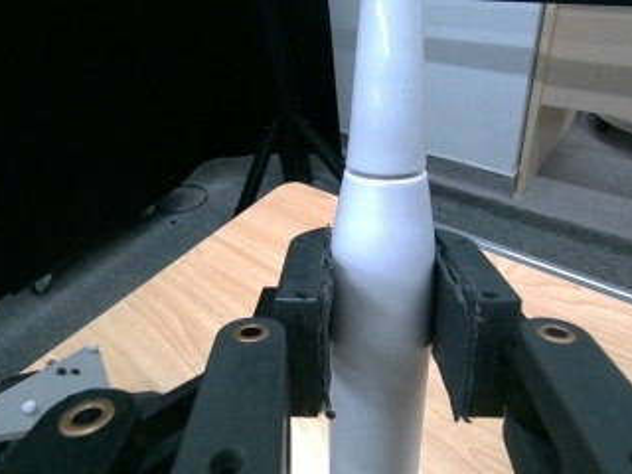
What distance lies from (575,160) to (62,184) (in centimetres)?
164.3

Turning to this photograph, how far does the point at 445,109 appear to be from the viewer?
1.373m

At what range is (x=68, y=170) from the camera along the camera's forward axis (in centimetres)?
125.6

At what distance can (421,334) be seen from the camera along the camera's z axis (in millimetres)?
92

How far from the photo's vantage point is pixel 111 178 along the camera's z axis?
4.490ft

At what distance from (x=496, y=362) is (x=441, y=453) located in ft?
0.844

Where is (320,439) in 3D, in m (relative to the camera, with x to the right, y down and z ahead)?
(0.004, 0.148, 0.313)

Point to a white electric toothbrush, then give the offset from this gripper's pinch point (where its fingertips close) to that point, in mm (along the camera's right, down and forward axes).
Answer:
[380, 275], offset (-3, 1, -27)

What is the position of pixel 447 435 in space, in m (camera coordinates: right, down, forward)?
(0.093, 0.141, 0.297)

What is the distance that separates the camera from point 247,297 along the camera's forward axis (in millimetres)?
431

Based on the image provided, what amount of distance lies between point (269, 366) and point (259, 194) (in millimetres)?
1627

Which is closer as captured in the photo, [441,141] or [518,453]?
[518,453]

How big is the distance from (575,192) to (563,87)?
14.70 inches

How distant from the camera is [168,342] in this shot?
0.405 metres

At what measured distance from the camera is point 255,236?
0.503 m

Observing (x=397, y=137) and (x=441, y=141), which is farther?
(x=441, y=141)

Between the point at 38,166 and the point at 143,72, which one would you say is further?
the point at 143,72

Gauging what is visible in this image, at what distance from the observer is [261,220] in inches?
20.61
